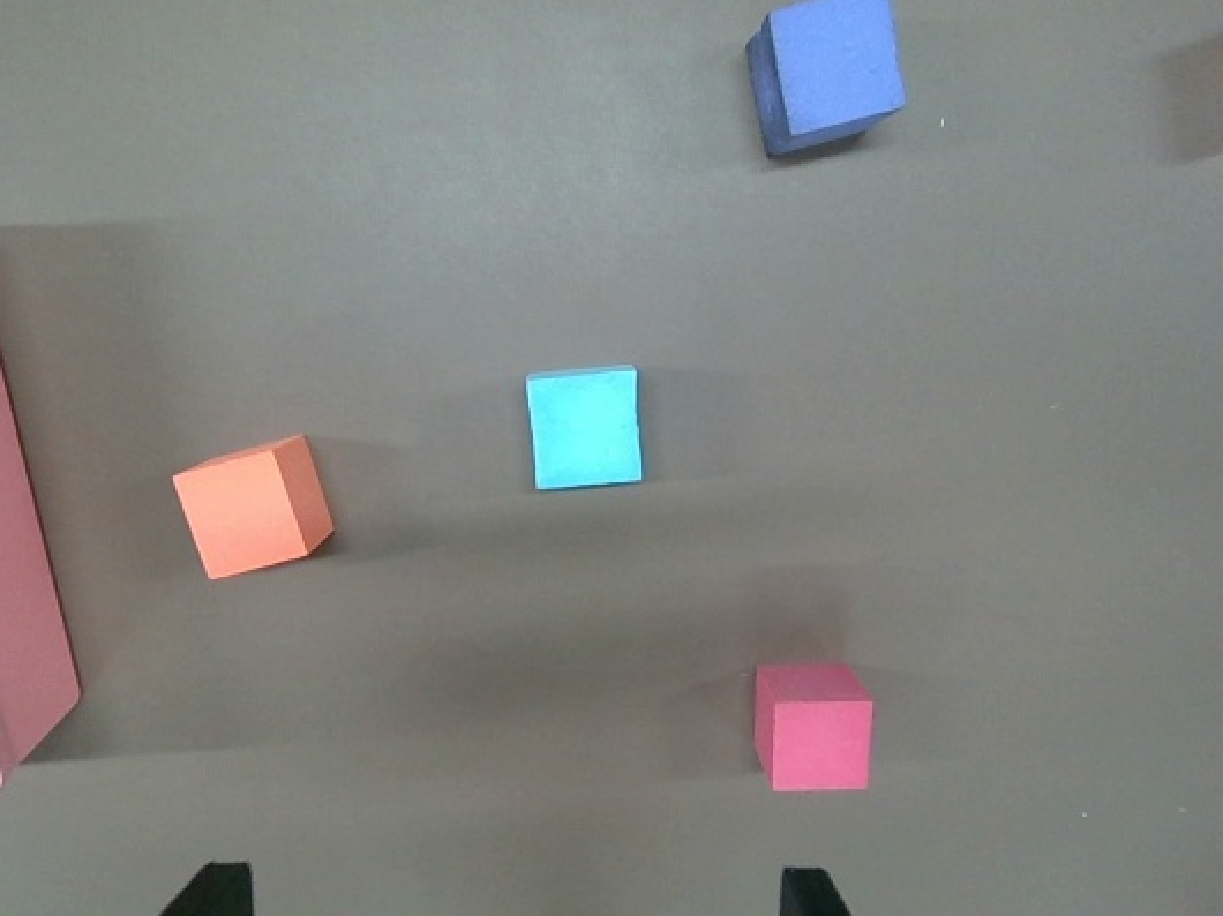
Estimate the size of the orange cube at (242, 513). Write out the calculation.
Physical size ~ 7.7 cm
Opposite edges: (192, 530), (321, 487)
Size in the image = sqrt((321 - 192)**2 + (530 - 487)**2) = 136 px
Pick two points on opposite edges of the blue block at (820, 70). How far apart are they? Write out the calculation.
Physical size ~ 7.4 cm
Opposite edges: (752, 85), (896, 54)
Size in the image = sqrt((896 - 752)**2 + (85 - 54)**2) = 147 px
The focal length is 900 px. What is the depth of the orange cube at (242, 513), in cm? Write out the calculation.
Distance = focal length * physical size / size in the image = 900 * 7.7 / 136 = 51.0 cm
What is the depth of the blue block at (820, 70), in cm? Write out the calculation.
Distance = focal length * physical size / size in the image = 900 * 7.4 / 147 = 45.3 cm
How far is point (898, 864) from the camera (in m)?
0.623
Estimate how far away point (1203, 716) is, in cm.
59.6
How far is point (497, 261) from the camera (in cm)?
51.7
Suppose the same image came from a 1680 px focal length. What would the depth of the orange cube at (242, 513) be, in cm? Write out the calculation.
Distance = focal length * physical size / size in the image = 1680 * 7.7 / 136 = 95.1 cm
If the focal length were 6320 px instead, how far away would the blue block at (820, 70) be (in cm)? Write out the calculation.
Distance = focal length * physical size / size in the image = 6320 * 7.4 / 147 = 318.1 cm
